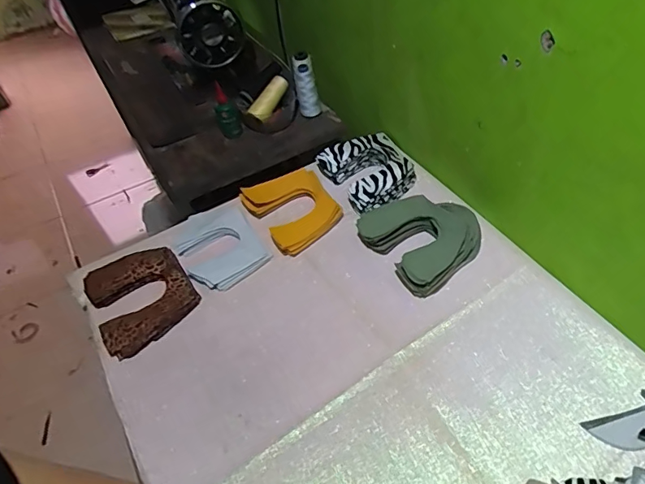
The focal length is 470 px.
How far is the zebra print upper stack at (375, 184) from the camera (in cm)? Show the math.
Endpoints: (344, 140), (396, 200)
Physical size: about 14.4 cm
Size in the image = sqrt((396 - 344)^2 + (200 - 140)^2) = 79 px
Distance from the camera = focal length * physical size / size in the image = 470 * 14.4 / 79 = 85.7 cm
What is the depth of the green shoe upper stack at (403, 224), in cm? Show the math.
Endpoints: (364, 213), (438, 291)
Physical size: about 17.4 cm
Size in the image = sqrt((438 - 364)^2 + (291 - 213)^2) = 108 px
Distance from the camera = focal length * physical size / size in the image = 470 * 17.4 / 108 = 75.7 cm
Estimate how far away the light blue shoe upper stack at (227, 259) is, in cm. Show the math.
Endpoints: (186, 272), (253, 226)
Physical size: about 13.2 cm
Size in the image = sqrt((253 - 186)^2 + (272 - 226)^2) = 81 px
Distance from the camera = focal length * physical size / size in the image = 470 * 13.2 / 81 = 76.6 cm
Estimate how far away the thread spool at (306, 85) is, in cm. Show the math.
Endpoints: (300, 52), (312, 117)
Physical size: about 14.4 cm
Size in the image = sqrt((312 - 300)^2 + (117 - 52)^2) = 66 px
Distance from the camera = focal length * physical size / size in the image = 470 * 14.4 / 66 = 102.5 cm
